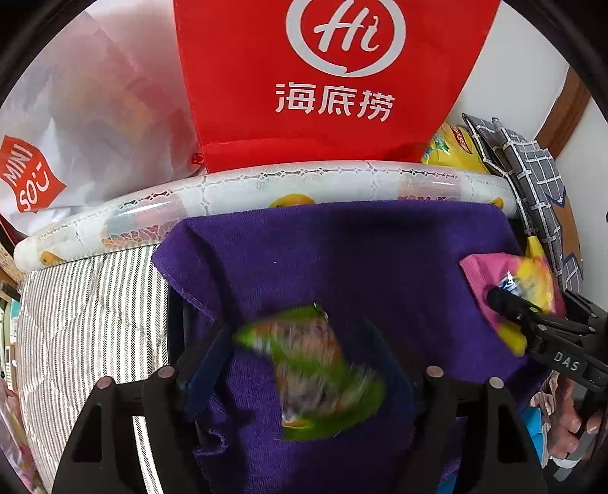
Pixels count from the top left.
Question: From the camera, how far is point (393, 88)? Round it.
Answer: ~13 cm

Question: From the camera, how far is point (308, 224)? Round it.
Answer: ~17 cm

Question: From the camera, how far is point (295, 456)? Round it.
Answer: ~11 cm

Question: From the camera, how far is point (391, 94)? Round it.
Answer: ~14 cm

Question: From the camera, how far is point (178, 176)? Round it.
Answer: ~19 cm

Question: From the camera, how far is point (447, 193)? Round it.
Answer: ~18 cm

